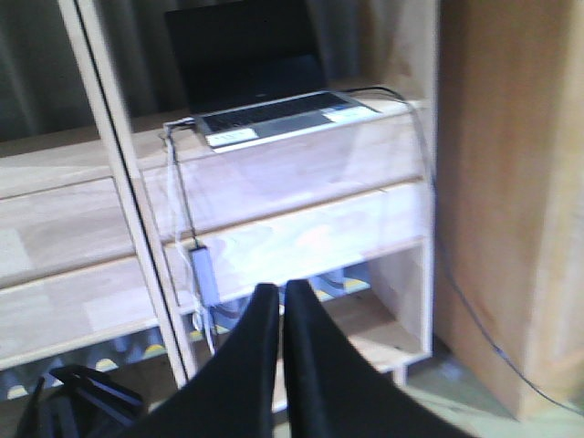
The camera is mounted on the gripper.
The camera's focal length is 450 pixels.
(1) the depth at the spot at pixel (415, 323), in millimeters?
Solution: 1086 millimeters
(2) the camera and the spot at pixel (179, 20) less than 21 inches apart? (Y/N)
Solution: N
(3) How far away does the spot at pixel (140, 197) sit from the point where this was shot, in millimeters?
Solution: 781 millimeters
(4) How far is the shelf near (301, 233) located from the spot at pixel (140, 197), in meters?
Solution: 0.294 meters
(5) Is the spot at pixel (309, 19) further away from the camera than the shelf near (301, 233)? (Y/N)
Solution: Y
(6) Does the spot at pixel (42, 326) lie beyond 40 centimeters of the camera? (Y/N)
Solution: Y
